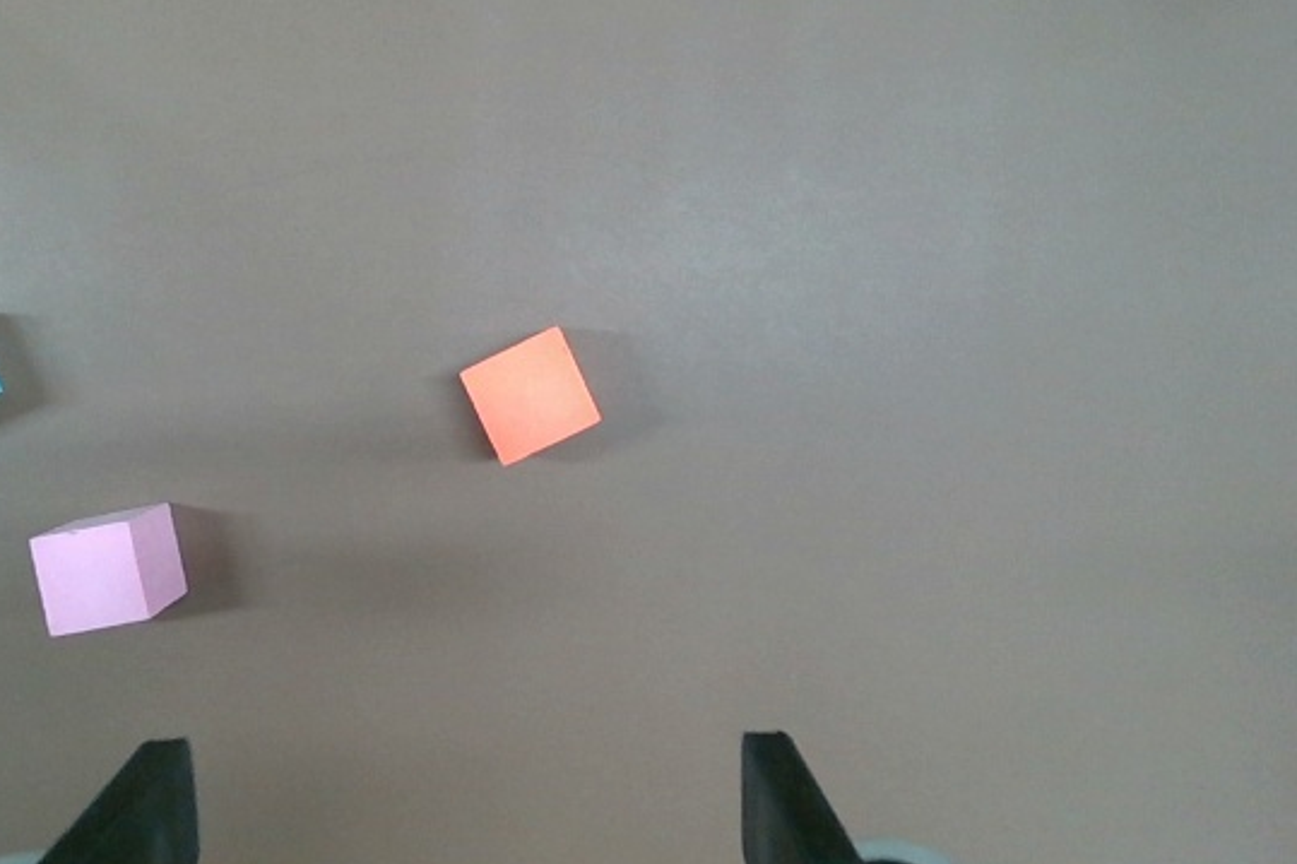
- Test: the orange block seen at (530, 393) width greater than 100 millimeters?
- No
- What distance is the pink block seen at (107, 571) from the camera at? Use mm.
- 536 millimeters
